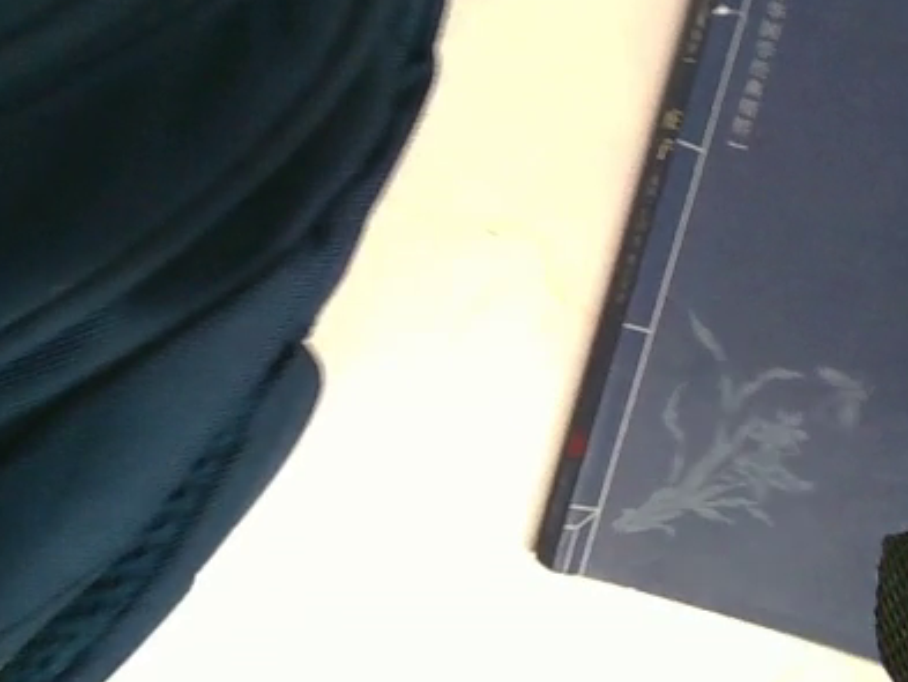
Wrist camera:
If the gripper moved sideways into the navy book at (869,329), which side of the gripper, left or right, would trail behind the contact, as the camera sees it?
left

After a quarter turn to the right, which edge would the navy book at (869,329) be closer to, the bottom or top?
bottom

